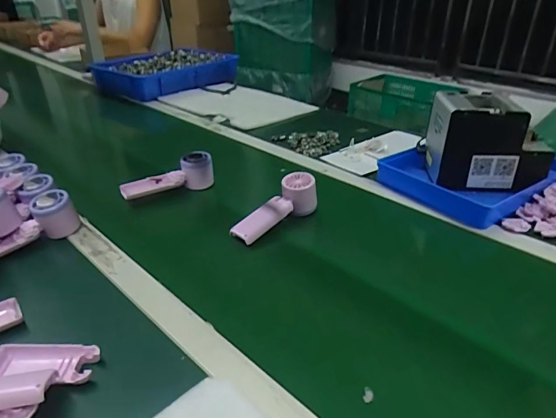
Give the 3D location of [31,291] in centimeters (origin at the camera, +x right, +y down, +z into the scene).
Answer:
(-33.0, 11.0, 56.1)

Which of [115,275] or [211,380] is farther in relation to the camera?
[115,275]

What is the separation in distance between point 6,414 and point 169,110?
99.1 cm

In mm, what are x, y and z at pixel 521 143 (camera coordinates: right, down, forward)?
(403, -108, 695)

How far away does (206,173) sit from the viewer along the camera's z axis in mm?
776

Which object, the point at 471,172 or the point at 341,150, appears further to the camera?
the point at 341,150

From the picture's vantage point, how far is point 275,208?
2.186ft

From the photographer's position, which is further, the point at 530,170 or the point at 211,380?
the point at 530,170

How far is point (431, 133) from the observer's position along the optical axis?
31.39 inches

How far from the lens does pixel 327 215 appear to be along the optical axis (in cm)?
71.0

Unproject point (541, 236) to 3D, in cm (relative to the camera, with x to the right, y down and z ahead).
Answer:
(39.5, 4.1, 63.1)

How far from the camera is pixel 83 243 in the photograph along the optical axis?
0.624 metres

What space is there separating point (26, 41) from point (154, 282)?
250.6 centimetres

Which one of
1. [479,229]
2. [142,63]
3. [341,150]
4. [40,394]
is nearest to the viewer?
[40,394]

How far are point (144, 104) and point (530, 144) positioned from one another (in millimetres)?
1091

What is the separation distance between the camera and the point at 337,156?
0.904m

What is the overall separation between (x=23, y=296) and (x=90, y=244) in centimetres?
10.8

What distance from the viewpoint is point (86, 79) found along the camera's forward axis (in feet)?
5.454

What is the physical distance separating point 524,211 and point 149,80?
1088 mm

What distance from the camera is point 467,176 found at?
0.734 meters

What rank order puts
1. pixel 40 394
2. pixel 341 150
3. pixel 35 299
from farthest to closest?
pixel 341 150 > pixel 35 299 > pixel 40 394

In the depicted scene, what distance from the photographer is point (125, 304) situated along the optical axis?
51.9 cm

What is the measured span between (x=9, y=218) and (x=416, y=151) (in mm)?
711
